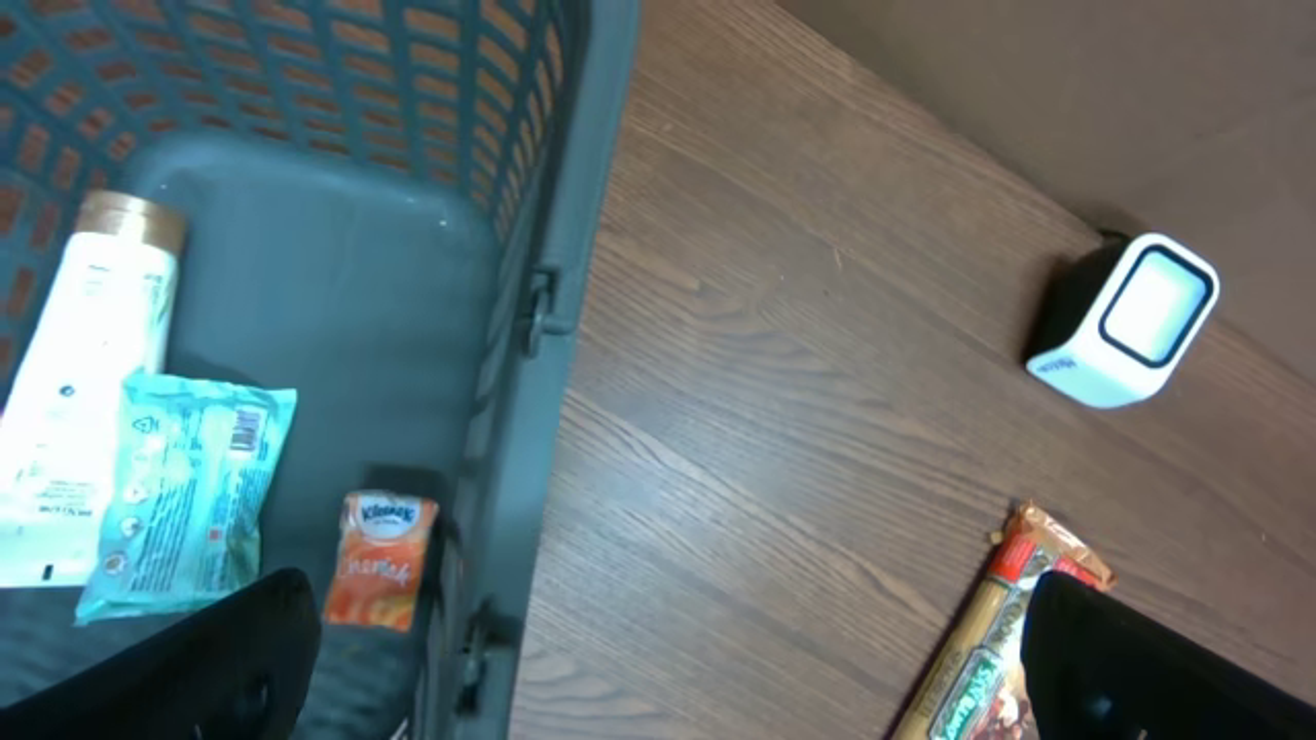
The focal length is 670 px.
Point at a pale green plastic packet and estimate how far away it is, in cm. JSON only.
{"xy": [202, 428], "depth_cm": 36.7}
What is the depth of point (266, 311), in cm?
41.0
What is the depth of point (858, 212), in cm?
55.6
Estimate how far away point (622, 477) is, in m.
0.477
